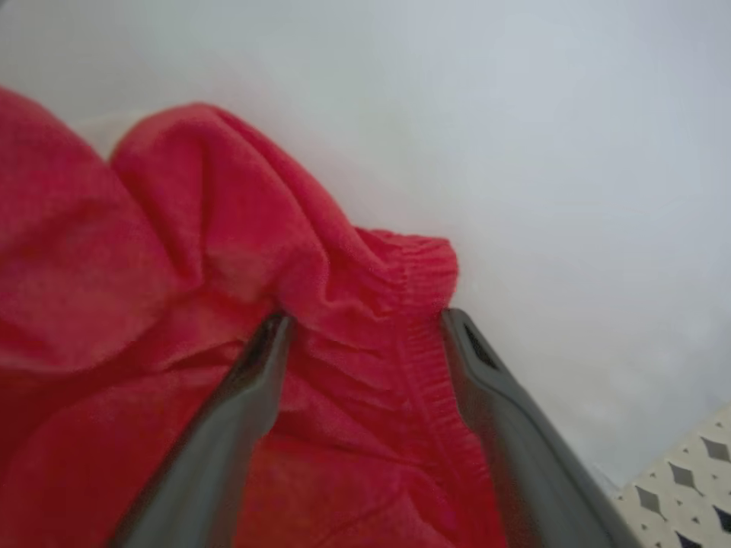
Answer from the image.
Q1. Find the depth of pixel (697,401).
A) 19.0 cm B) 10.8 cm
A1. B

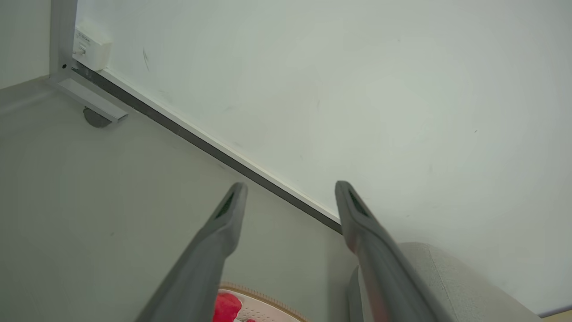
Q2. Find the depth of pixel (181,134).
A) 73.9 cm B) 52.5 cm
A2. A

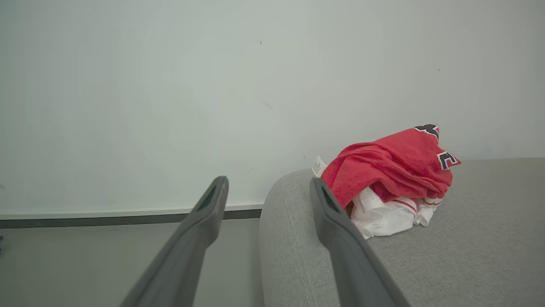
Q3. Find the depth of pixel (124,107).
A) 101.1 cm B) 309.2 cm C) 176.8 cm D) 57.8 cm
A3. D

